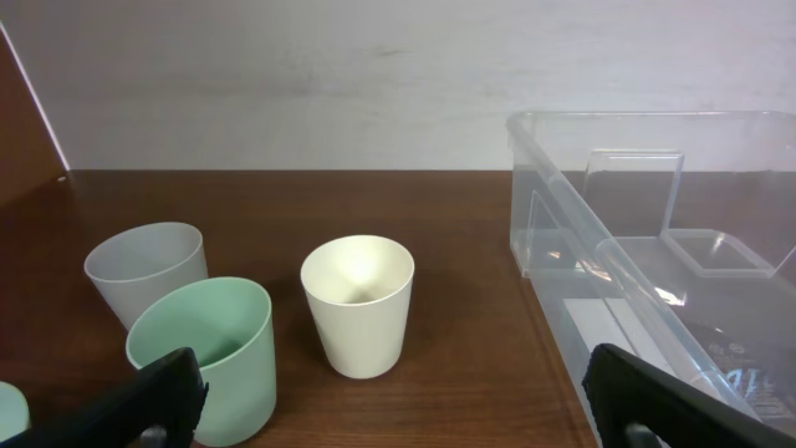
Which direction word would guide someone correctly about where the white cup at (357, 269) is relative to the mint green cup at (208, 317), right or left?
Right.

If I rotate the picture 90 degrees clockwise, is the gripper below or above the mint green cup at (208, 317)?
Below.

